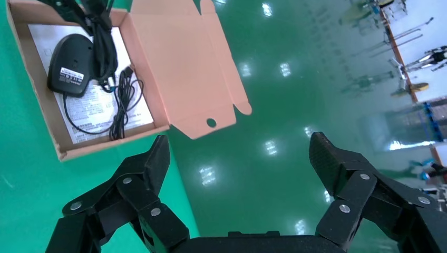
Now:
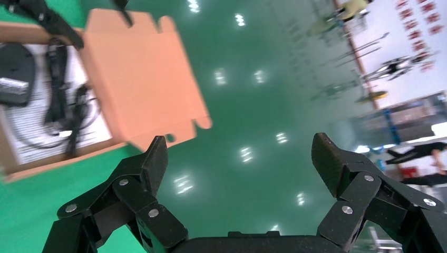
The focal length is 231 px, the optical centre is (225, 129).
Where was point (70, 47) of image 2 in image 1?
[115, 29]
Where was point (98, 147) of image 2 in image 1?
[142, 129]
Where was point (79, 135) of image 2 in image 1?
[126, 116]
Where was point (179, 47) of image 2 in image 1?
[219, 30]
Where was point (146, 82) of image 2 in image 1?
[188, 65]
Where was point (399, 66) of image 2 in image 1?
[444, 55]
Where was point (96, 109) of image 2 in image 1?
[140, 91]
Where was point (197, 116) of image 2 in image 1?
[237, 101]
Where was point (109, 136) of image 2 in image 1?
[152, 120]
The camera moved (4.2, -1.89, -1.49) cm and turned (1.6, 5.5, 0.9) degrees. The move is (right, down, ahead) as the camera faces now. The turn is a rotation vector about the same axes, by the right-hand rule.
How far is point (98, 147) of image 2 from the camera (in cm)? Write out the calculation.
Same point in image 1: (142, 129)
Lens distortion: small
Without the rotation = (142, 129) rotated by (-1.6, -5.5, -0.9) degrees = (116, 137)
Disparity in x = 116 - 98 = 18 px
Pixels from centre = 116 - 225 = -109 px
Depth = (focal length * move right - pixels from centre * move ahead) / disparity = (231 * 4.2 - (-109) * (-1.49)) / 18 = (970.2 - 162.41) / 18 = 807.79 / 18 = 44.9 cm
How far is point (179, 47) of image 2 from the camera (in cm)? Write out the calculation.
Same point in image 1: (219, 30)
Lens distortion: small
Without the rotation = (219, 30) rotated by (-1.6, -5.5, -0.9) degrees = (195, 37)
Disparity in x = 195 - 179 = 16 px
Pixels from centre = 195 - 225 = -30 px
Depth = (focal length * move right - pixels from centre * move ahead) / disparity = (231 * 4.2 - (-30) * (-1.49)) / 16 = (970.2 - 44.7) / 16 = 925.5 / 16 = 57.8 cm
